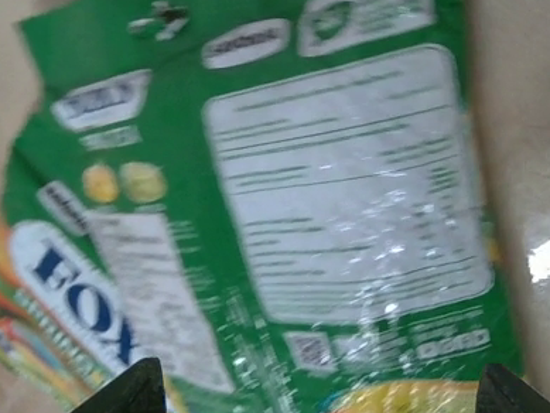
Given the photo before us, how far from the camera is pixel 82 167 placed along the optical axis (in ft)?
0.567

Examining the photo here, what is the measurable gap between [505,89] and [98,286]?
158 millimetres

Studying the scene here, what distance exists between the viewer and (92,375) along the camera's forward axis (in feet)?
0.766

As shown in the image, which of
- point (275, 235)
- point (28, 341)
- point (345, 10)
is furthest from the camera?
point (28, 341)

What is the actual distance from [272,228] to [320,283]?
17 mm

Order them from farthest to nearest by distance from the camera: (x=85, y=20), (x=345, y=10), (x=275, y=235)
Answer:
(x=85, y=20), (x=275, y=235), (x=345, y=10)

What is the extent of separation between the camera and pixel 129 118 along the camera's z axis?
14.5cm

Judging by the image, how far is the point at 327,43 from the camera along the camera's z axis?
110mm

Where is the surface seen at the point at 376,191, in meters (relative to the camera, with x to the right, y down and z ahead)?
(0.021, -0.003, 0.114)

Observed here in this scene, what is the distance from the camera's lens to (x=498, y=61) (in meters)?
0.109

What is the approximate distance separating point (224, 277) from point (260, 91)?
0.168 feet

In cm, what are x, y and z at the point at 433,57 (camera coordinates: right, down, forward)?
(3.0, -2.8, 10.4)

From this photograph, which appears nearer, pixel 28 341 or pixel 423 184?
pixel 423 184

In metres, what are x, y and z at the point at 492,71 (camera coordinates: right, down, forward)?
(0.044, -0.028, 0.110)

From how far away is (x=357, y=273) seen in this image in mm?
123

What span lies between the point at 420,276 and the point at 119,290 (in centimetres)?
10.7

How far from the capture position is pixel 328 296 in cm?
12.9

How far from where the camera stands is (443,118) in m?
0.108

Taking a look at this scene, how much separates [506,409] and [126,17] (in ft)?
0.417

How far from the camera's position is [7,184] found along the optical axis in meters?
0.217

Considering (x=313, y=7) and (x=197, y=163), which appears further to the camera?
(x=197, y=163)

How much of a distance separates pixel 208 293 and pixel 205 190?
31 mm

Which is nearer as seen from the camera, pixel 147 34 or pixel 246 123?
pixel 246 123
